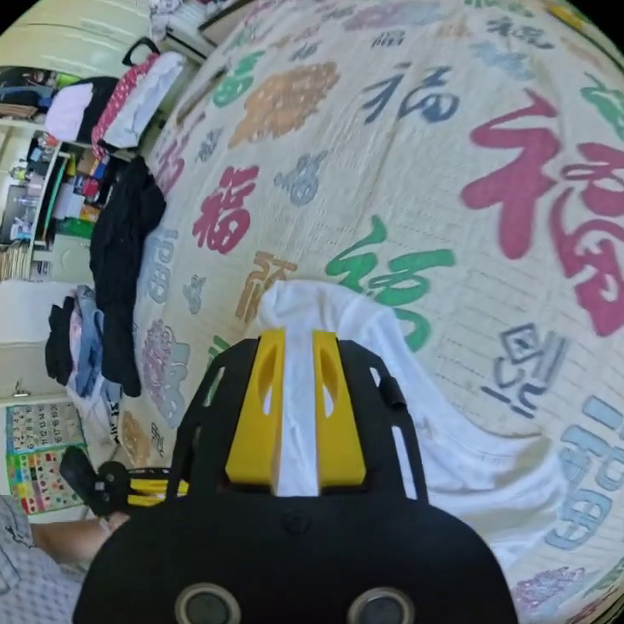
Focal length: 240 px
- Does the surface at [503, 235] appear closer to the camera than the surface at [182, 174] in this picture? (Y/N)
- Y
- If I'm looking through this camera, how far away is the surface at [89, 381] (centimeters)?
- 38.9 centimeters
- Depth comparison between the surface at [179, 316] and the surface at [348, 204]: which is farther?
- the surface at [179, 316]
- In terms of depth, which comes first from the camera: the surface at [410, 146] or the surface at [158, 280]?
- the surface at [410, 146]
